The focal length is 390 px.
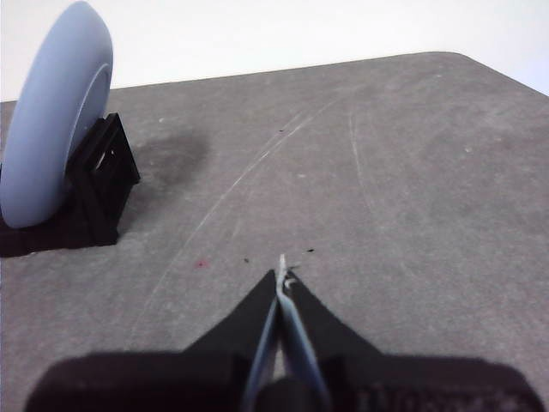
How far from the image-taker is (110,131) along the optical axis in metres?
0.356

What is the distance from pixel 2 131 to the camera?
58.8 cm

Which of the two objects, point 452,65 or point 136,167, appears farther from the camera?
point 452,65

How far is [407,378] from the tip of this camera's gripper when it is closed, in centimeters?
8.2

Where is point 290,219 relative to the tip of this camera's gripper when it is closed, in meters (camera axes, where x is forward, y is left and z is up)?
(0.220, -0.008, 0.013)

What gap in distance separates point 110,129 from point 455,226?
31.7cm

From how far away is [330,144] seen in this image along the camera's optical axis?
1.553 ft

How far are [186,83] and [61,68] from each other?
484 millimetres

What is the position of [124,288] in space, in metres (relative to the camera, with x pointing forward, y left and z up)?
(0.296, 0.119, -0.064)

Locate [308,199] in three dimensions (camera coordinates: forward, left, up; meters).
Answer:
(0.378, -0.027, 0.005)

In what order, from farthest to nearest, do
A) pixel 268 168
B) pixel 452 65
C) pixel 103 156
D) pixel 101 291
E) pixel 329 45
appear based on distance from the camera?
pixel 329 45
pixel 452 65
pixel 268 168
pixel 103 156
pixel 101 291

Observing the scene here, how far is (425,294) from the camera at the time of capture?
0.270m

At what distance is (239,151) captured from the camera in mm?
476

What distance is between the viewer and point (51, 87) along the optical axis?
0.822ft

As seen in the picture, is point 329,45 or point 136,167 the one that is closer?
point 136,167

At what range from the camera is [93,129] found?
13.00 inches

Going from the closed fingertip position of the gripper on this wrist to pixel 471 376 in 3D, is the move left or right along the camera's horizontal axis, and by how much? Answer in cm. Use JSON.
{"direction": "right", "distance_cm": 2.7}

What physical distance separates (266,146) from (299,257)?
0.210 meters

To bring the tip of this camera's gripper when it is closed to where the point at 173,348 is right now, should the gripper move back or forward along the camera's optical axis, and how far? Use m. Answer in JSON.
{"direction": "forward", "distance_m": 0.115}

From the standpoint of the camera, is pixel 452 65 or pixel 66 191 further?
pixel 452 65

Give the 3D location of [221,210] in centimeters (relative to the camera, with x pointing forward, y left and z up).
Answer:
(37.4, 5.8, -0.6)

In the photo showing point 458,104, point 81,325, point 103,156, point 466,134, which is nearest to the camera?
point 81,325

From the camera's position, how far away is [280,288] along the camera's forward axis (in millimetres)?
112

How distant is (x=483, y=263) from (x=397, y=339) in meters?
0.100

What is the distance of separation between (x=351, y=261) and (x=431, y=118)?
0.982 feet

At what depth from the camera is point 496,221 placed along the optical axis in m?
0.328

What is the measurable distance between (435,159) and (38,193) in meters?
0.373
